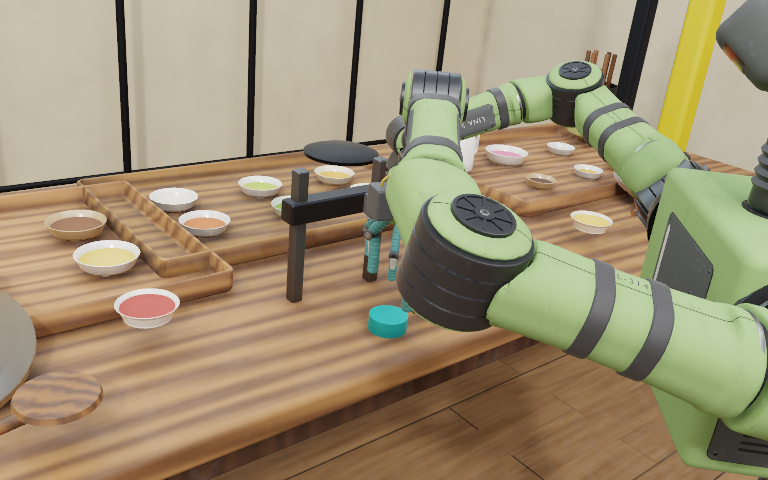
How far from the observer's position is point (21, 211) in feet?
5.204

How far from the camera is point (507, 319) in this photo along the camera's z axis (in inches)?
20.78

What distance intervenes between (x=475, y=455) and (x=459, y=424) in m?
0.149

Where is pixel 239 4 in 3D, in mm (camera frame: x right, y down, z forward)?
(-672, -1095, 3339)

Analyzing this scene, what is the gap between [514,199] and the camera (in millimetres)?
1883

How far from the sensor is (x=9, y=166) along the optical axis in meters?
2.965

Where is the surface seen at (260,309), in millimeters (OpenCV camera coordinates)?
(-225, 126, 1306)

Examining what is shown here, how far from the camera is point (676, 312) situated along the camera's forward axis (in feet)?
1.721

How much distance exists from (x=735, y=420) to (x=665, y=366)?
2.93 inches

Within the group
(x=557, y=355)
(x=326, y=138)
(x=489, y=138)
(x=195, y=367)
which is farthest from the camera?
(x=326, y=138)

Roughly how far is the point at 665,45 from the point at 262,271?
2837 mm

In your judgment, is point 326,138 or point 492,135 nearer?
point 492,135

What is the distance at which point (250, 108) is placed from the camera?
133.43 inches

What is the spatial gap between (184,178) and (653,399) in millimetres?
1782

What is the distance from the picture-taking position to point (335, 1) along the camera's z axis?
365.9cm

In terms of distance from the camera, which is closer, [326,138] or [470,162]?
[470,162]

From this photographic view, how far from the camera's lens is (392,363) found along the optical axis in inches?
46.67

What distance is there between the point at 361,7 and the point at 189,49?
34.63 inches

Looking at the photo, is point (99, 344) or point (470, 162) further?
point (470, 162)

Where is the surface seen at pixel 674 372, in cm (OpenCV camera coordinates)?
(21.0, 9.6, 51.8)

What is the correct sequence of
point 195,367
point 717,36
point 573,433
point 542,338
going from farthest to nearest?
point 573,433, point 195,367, point 717,36, point 542,338

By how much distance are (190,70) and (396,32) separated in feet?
4.034

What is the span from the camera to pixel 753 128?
327.8 centimetres
